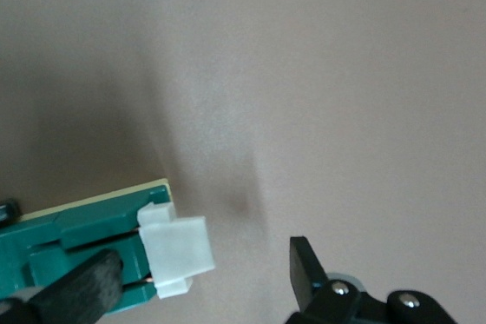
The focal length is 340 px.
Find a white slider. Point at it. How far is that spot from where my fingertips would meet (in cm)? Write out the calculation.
Where the fingertips would meet: at (201, 254), depth: about 16.4 cm
White slider: at (174, 255), depth: about 14.0 cm
Ahead = object depth - fingertip depth = 14.0 - 16.4 = -2.4 cm
Right of the fingertips: about -1.0 cm
Down from the fingertips: about -0.8 cm
Distance = sqrt(ahead^2 + right^2 + down^2) = sqrt((-2.4)^2 + (-1.0)^2 + (-0.8)^2) = 2.7 cm
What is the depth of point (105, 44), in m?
0.18
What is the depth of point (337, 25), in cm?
20.8
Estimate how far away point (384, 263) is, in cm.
22.1
